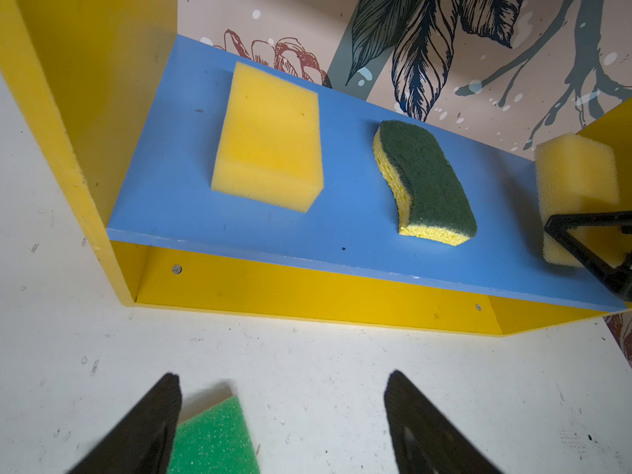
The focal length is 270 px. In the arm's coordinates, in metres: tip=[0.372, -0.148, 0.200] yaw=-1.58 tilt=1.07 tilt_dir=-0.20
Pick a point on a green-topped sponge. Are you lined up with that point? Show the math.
Green-topped sponge: pixel (437, 216)
Where the gripper would land if lowered straight down: (210, 404)
Gap right in the image ≈ 0.138 m
Gap up in the image ≈ 0.114 m
Image right, in the arm's axes = (cos(yaw), sin(yaw)) = (cos(-1.58), sin(-1.58)) = (-0.009, -1.000)
Image up, in the arm's axes = (-sin(yaw), cos(yaw)) = (1.000, -0.009)
Move = gap right · image right + gap up · image up = 0.138 · (-0.009, -1.000) + 0.114 · (1.000, -0.009) = (0.113, -0.139) m
Goal = tip + move = (0.372, -0.148) + (0.113, -0.139) = (0.485, -0.287) m
Length of the move = √(0.113² + (-0.139)²) = 0.179 m
Lined up (within 0.02 m)? 0.179 ≥ 0.02, so no
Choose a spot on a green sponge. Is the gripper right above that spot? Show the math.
Green sponge: pixel (213, 448)
Where the gripper would land if lowered straight down: (210, 404)
Gap right in the image ≈ 0.003 m
Gap up in the image ≈ -0.029 m
Image right, in the arm's axes = (cos(yaw), sin(yaw)) = (cos(-1.58), sin(-1.58)) = (-0.009, -1.000)
Image up, in the arm's axes = (-sin(yaw), cos(yaw)) = (1.000, -0.009)
Move = gap right · image right + gap up · image up = 0.003 · (-0.009, -1.000) + (-0.029) · (1.000, -0.009) = (-0.029, -0.003) m
Goal = tip + move = (0.372, -0.148) + (-0.029, -0.003) = (0.343, -0.151) m
Length of the move = √((-0.029)² + (-0.003)²) = 0.029 m
Lined up (within 0.02 m)? 0.029 ≥ 0.02, so no
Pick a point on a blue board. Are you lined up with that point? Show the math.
Blue board: pixel (170, 213)
Where the gripper would land if lowered straight down: (210, 404)
Gap right in the image ≈ -0.054 m
Gap up in the image ≈ 0.091 m
Image right, in the arm's axes = (cos(yaw), sin(yaw)) = (cos(-1.58), sin(-1.58)) = (-0.009, -1.000)
Image up, in the arm's axes = (-sin(yaw), cos(yaw)) = (1.000, -0.009)
Move = gap right · image right + gap up · image up = -0.054 · (-0.009, -1.000) + 0.091 · (1.000, -0.009) = (0.091, 0.053) m
Goal = tip + move = (0.372, -0.148) + (0.091, 0.053) = (0.463, -0.095) m
Length of the move = √(0.091² + 0.053²) = 0.105 m
Lined up (within 0.02 m)? 0.105 ≥ 0.02, so no
